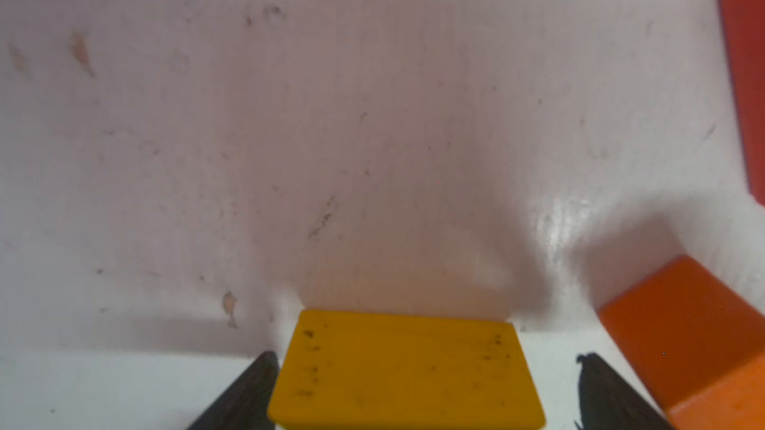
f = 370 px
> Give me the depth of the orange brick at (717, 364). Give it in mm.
Maybe 78 mm.
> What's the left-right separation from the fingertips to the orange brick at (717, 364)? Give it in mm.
63 mm to the right, approximately.
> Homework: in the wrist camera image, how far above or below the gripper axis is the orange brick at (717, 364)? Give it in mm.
Looks like 18 mm up.
